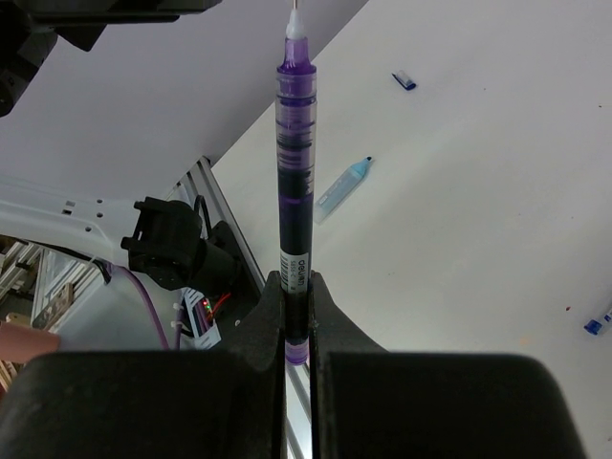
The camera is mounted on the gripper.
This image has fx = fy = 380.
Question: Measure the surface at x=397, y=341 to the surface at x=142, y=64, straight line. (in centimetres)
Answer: 56.8 cm

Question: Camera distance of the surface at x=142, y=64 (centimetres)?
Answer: 59.8 cm

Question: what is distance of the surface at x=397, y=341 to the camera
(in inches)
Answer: 13.2 in

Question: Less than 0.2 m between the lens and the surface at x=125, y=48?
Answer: No

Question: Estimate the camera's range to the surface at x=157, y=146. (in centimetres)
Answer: 68.6 cm

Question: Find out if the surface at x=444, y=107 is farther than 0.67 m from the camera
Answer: No

